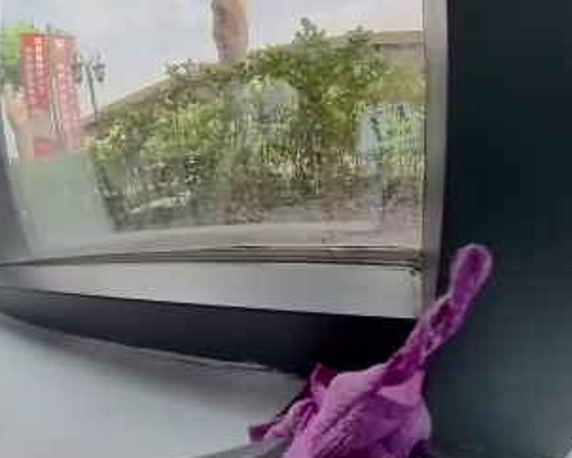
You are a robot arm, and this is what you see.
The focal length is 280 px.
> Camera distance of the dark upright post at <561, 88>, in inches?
1.8 inches.
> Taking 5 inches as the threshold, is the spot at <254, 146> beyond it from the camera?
Yes.
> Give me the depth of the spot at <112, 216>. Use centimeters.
32.7 centimeters.
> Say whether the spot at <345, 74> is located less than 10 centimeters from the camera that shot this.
No.
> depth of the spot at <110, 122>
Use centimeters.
29.2 centimeters.
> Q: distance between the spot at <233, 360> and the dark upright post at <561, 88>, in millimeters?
204 millimeters.
